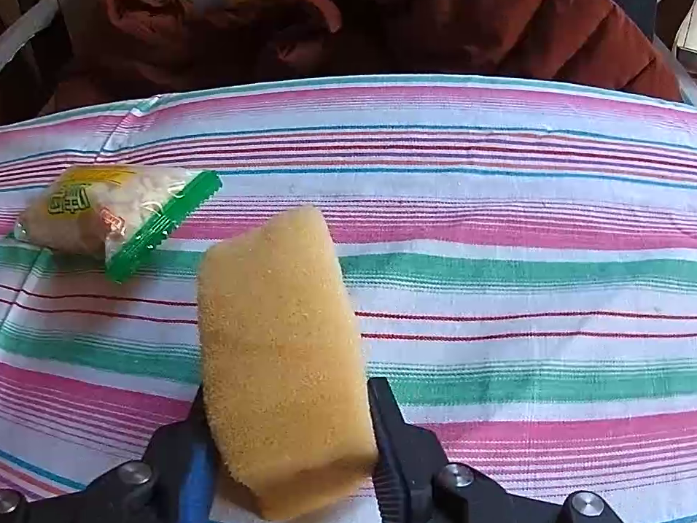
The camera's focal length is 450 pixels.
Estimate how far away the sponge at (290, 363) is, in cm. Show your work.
True size ~ 3.5 cm
Endpoints: (201, 378), (363, 352)
Size in the image = sqrt((363 - 201)**2 + (378 - 352)**2) = 164 px
Distance from the camera = focal length * true size / size in the image = 450 * 3.5 / 164 = 9.6 cm
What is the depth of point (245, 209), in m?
0.193
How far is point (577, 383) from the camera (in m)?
0.125
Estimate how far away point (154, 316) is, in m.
0.169
